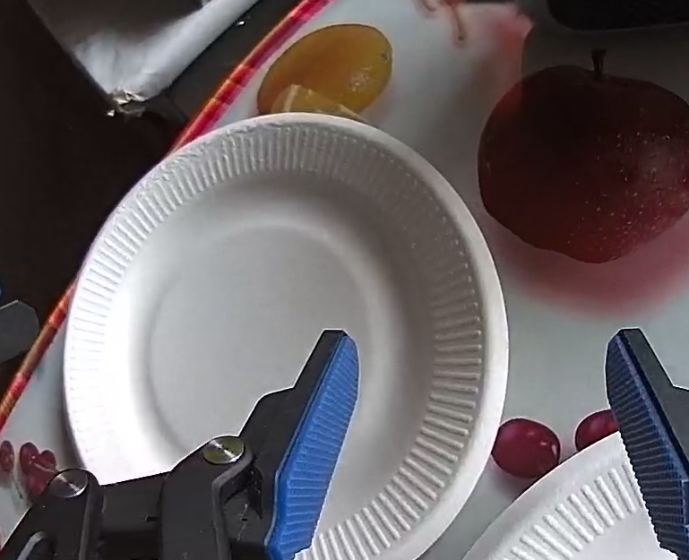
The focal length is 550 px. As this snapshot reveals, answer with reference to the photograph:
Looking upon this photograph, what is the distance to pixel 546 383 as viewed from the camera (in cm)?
15.9

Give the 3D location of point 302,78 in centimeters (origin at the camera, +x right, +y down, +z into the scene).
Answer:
(-2.2, -9.1, 24.1)

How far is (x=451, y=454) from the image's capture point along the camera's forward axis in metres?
0.154

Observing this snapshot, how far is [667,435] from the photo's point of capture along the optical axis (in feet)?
0.248

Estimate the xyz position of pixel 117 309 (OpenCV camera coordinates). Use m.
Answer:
(-0.095, 0.015, 0.217)

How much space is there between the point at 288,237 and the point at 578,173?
0.109 metres

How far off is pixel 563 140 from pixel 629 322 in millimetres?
72

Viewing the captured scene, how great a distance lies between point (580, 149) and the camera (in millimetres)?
180

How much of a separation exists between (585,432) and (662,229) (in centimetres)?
7.2

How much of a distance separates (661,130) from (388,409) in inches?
5.43

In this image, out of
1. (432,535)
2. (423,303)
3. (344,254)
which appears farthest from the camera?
(344,254)

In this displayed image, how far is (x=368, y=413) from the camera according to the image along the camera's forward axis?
0.582ft

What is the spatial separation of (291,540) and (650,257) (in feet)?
0.465

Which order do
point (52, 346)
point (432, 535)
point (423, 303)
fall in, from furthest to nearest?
point (52, 346)
point (423, 303)
point (432, 535)

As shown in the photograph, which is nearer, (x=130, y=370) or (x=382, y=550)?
(x=382, y=550)

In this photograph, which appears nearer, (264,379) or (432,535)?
(432,535)

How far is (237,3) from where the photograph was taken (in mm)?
319

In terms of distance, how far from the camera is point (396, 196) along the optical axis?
0.604 ft

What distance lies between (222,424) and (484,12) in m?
0.202

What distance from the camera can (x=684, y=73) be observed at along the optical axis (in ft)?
0.566

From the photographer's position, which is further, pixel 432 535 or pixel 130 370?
pixel 130 370

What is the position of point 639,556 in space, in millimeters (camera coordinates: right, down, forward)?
(76, 82, 125)

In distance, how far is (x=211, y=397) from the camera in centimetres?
19.9
